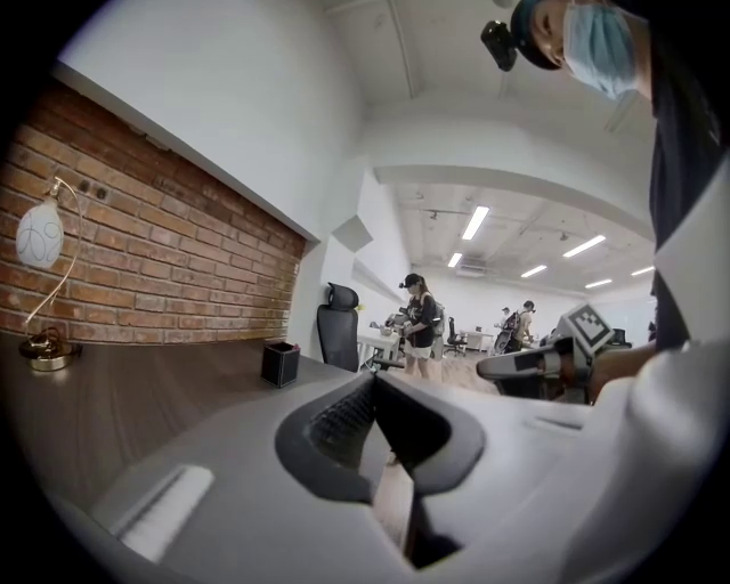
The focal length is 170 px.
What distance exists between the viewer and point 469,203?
270.7 centimetres

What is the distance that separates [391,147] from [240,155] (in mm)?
1199

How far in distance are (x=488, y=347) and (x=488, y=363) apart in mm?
6011

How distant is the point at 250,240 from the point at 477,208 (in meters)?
3.006

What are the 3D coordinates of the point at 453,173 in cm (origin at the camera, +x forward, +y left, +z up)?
(109.4, -65.1, 88.5)

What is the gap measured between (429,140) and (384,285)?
216.1 cm

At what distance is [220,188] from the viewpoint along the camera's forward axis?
533 millimetres

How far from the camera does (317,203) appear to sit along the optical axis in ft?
3.278

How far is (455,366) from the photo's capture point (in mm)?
3483

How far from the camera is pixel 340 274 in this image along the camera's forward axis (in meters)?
1.290

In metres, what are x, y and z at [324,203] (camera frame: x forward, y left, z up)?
(1.063, 0.296, 0.574)

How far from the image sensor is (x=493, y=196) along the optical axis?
237.3 centimetres

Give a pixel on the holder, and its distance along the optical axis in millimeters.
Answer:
(280, 364), 451 millimeters

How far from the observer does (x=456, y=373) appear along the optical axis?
3019 mm

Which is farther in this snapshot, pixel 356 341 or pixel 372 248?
pixel 372 248

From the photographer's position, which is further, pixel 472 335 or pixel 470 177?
pixel 472 335

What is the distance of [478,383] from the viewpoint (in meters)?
2.486

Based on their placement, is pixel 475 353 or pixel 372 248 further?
pixel 475 353
